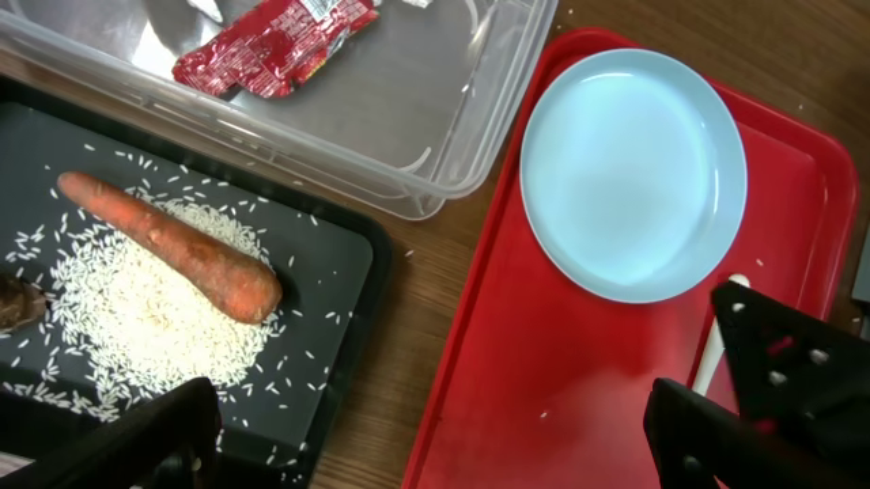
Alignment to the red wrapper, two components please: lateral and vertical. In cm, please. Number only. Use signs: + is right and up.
-10.2, 6.7
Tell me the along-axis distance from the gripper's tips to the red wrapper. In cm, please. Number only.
23.2
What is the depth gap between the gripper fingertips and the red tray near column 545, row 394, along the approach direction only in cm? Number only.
17.3
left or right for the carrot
left
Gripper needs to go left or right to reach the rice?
left
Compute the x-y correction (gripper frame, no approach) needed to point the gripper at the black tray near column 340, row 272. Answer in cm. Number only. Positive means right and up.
-6.4, -7.5
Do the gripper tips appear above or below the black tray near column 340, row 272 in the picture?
Below.
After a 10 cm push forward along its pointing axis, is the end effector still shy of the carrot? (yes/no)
Yes.
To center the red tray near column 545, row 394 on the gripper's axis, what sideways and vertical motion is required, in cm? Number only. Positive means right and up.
8.1, -16.9
